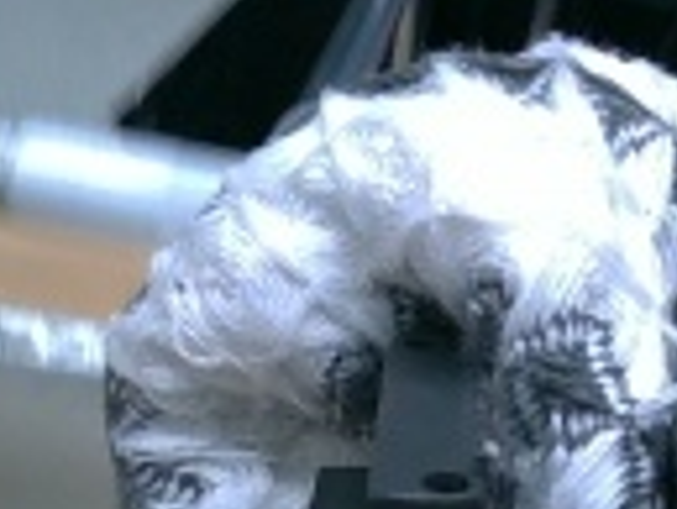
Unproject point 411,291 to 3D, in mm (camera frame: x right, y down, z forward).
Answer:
(7, 3, 100)

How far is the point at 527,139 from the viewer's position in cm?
10.0

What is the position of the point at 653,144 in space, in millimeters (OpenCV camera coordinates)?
(30, -10, 107)

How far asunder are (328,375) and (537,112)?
0.100 feet

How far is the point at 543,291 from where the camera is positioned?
91 millimetres

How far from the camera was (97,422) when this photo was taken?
1.364ft

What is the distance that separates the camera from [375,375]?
0.336ft

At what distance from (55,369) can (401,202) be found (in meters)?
0.368

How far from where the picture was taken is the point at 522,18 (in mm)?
1700

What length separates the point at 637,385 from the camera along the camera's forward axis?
0.087 meters

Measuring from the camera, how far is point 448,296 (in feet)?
0.316

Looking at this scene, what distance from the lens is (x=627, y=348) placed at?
88 millimetres

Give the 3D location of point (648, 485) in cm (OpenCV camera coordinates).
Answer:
(2.4, 1.8, 8.4)

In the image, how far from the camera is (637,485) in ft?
0.276
